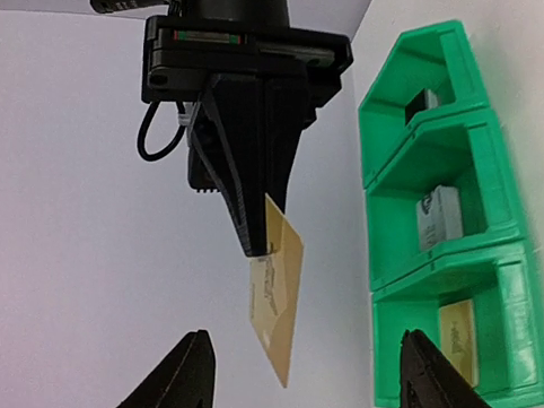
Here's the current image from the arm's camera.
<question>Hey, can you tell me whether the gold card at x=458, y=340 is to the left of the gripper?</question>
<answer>no</answer>
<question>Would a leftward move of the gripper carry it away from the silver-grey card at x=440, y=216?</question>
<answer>yes</answer>
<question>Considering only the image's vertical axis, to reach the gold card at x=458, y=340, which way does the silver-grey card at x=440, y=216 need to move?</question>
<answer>down</answer>
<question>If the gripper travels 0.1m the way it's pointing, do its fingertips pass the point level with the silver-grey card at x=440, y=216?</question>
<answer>no</answer>
